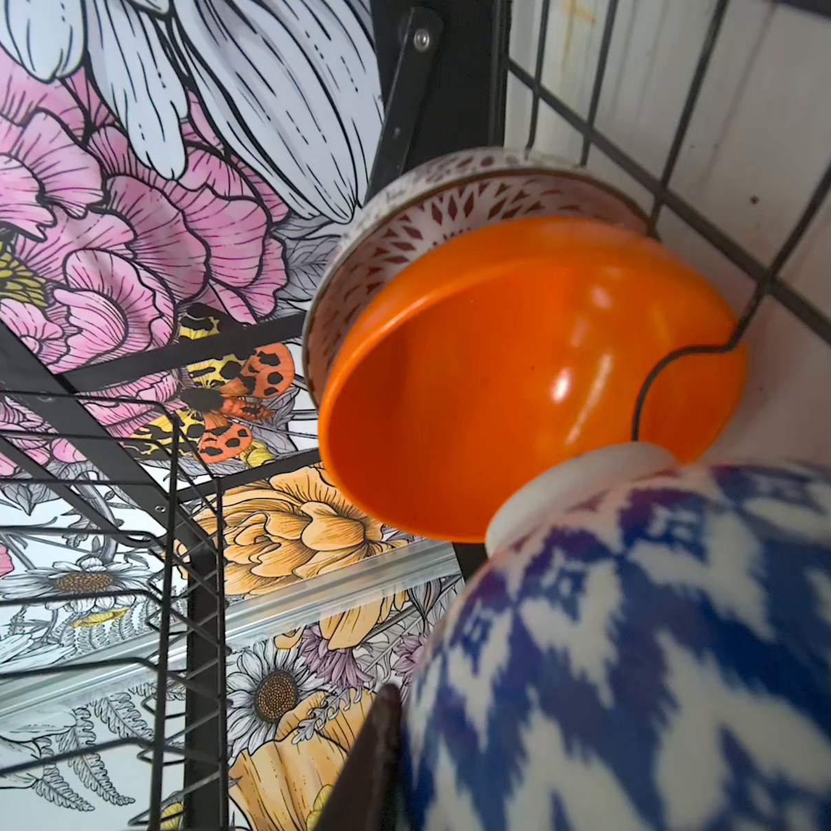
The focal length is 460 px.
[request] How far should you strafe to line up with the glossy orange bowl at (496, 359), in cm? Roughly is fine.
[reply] right by 2 cm
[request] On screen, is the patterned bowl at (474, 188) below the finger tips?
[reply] no
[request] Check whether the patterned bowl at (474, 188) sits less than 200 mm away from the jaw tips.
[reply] yes
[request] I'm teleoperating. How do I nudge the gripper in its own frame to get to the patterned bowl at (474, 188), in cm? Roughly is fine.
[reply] right by 1 cm; up by 9 cm; forward by 6 cm
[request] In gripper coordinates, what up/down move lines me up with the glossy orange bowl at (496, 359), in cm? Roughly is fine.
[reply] up by 4 cm
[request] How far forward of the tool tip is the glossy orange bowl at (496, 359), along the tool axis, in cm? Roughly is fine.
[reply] 9 cm
